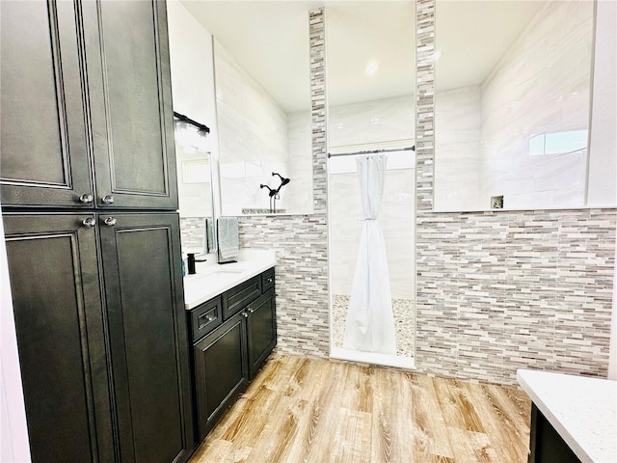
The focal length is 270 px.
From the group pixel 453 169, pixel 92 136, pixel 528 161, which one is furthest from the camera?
pixel 453 169

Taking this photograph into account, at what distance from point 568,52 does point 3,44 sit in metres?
2.93

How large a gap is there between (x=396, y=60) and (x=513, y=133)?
134 cm

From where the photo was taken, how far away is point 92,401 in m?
0.89

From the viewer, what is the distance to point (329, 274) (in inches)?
90.2

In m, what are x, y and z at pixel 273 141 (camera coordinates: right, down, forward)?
(-0.46, -1.18, 3.53)

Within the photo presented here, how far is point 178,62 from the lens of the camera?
193 cm

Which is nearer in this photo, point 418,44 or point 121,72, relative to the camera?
point 121,72

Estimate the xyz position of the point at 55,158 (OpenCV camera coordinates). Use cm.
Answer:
(-73, -21, 78)

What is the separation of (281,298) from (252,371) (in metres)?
0.65

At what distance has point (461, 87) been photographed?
3.23 m

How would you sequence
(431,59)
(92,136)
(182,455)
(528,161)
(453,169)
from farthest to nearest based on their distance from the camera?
(453,169) → (528,161) → (431,59) → (182,455) → (92,136)

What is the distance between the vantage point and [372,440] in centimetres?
153

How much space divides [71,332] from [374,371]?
2033 mm

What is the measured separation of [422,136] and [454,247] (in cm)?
86

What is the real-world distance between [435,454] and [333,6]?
118 inches

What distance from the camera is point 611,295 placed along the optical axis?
171 cm

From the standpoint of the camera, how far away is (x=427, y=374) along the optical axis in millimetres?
2123

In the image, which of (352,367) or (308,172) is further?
(308,172)

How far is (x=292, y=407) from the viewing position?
1.80 m

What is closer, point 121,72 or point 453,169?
point 121,72

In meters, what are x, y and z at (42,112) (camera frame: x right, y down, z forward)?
(-0.74, -0.33, 0.75)

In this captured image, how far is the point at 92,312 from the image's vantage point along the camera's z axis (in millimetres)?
889
